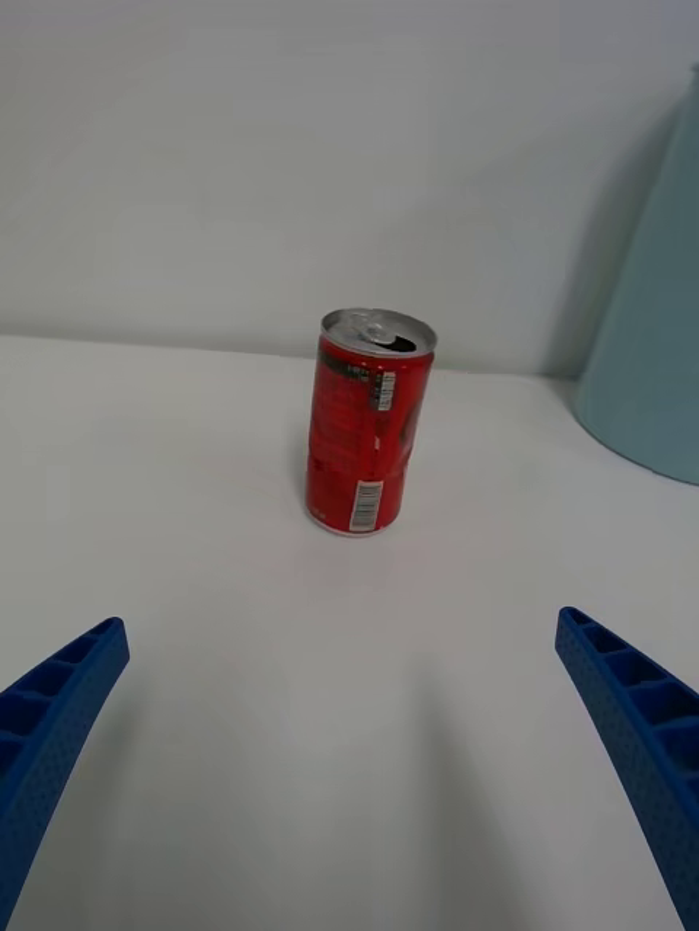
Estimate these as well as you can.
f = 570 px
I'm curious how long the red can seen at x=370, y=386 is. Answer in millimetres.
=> 109 millimetres
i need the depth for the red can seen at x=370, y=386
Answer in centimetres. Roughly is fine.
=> 24 centimetres
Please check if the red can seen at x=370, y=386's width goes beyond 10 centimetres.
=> no
